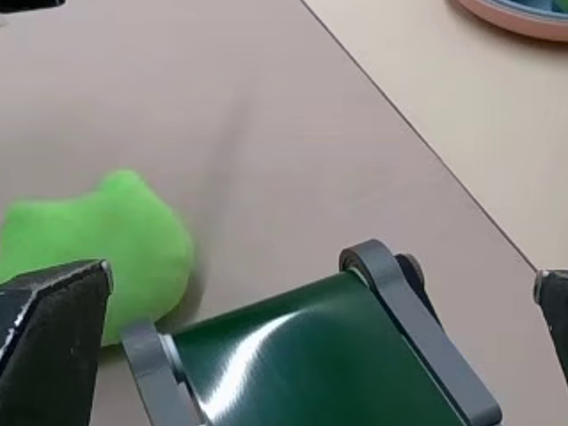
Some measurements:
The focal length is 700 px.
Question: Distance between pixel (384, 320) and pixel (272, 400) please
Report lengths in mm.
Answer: 53 mm

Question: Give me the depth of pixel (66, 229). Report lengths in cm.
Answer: 32.5 cm

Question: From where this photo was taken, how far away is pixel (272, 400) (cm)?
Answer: 23.8 cm

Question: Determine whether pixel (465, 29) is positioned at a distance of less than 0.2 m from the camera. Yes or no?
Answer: No

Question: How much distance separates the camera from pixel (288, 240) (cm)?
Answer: 37.4 cm

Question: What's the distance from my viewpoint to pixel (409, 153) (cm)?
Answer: 43.0 cm

